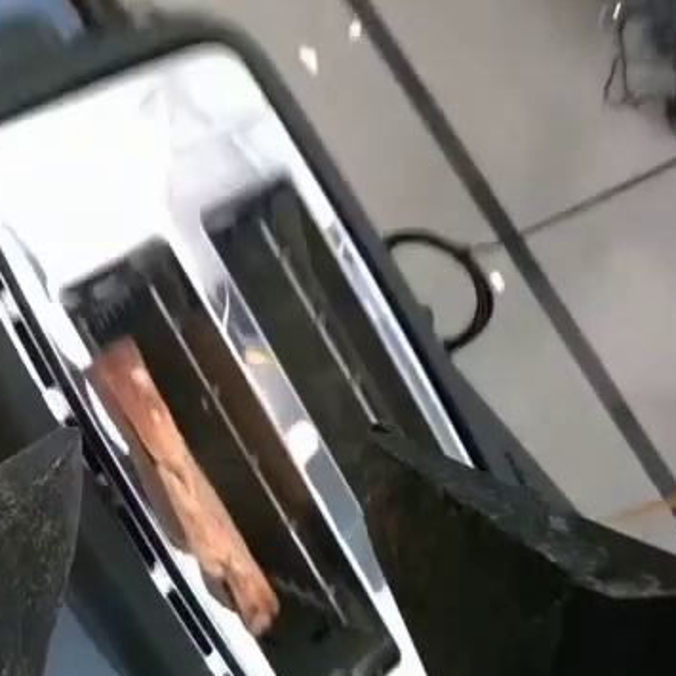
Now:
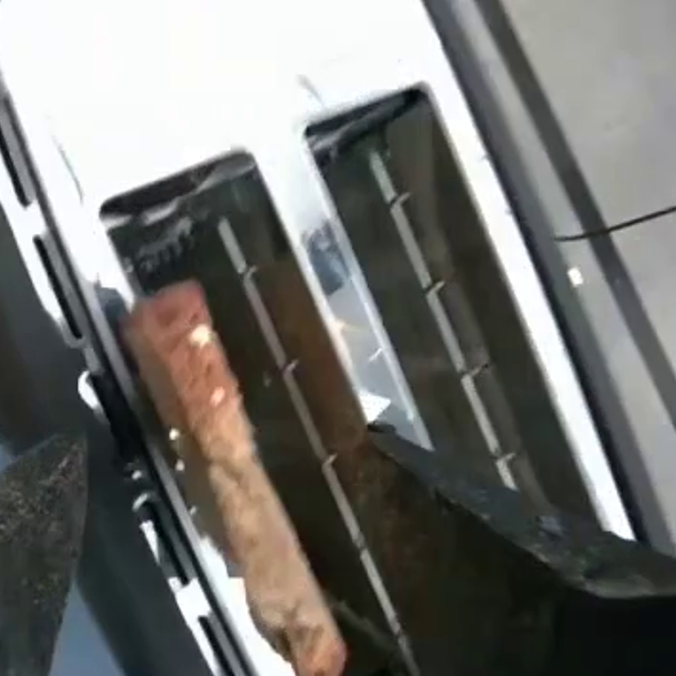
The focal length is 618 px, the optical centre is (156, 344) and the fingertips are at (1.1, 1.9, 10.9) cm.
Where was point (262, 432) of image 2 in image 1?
[191, 440]
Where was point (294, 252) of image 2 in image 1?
[204, 306]
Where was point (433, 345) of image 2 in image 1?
[327, 362]
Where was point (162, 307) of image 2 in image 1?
[110, 357]
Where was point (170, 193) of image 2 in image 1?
[108, 272]
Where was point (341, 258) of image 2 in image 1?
[239, 307]
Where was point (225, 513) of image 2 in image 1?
[170, 498]
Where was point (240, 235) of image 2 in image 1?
[164, 297]
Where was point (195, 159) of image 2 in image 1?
[125, 246]
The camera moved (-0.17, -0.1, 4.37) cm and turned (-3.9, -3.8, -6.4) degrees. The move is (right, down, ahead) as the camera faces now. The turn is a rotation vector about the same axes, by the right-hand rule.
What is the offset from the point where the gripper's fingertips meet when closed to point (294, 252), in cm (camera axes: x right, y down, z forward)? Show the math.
In image 1: (204, 306)
Lens distortion: small
Without the rotation = (204, 306) rotated by (3.9, 3.8, 6.4) degrees = (252, 271)
Shift in x = 252 − 294 = -42 px
Pixels from centre = 252 − 156 = 96 px
Depth = (focal length × move right − pixels from centre × move ahead) ÷ shift = (618 × (-0.17) − 96 × 4.37) ÷ (-42) = (-105.06 − 419.52) ÷ (-42) = -524.58 ÷ (-42) = 12.5 cm
Right of the camera = (x − centre x) × depth ÷ focal length = (294 − 156) × 12.5 ÷ 618 = 2.8 cm
Down from the camera = (y − centre y) × depth ÷ focal length = (252 − 344) × 12.5 ÷ 618 = -1.9 cm
From the fingertips = (right, down, depth) − fingertips = (2.8, -1.9, 12.5) − (1.1, 1.9, 10.9) = (1.7, -3.8, 1.6) cm
Between the fingers? no
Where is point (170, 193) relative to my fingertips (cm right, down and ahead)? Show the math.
In image 1: (108, 272)
Lens distortion: small
Without the rotation = (108, 272) rotated by (3.9, 3.8, 6.4) degrees = (159, 227)
Shift in y = 227 − 193 = 34 px
Pixels from centre = 227 − 344 = -117 px
Depth = (focal length × move down − pixels from centre × move ahead) ÷ shift = (618 × (-0.1) − (-117) × 4.37) ÷ 34 = (-61.8 − (-511.29)) ÷ 34 = 449.49 ÷ 34 = 13.2 cm
Right of the camera = (x − centre x) × depth ÷ focal length = (170 − 156) × 13.2 ÷ 618 = 0.3 cm
Down from the camera = (y − centre y) × depth ÷ focal length = (193 − 344) × 13.2 ÷ 618 = -3.2 cm
From the fingertips = (right, down, depth) − fingertips = (0.3, -3.2, 13.2) − (1.1, 1.9, 10.9) = (-0.8, -5.1, 2.3) cm
Between the fingers? no
